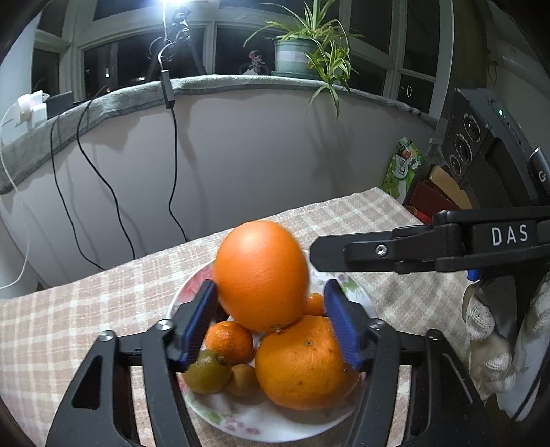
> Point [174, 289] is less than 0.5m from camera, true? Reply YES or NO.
YES
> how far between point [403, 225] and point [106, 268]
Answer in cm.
63.7cm
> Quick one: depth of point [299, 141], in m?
0.462m
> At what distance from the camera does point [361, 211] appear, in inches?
13.4in
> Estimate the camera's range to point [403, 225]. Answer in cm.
32.0cm
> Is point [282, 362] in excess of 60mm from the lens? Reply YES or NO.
YES
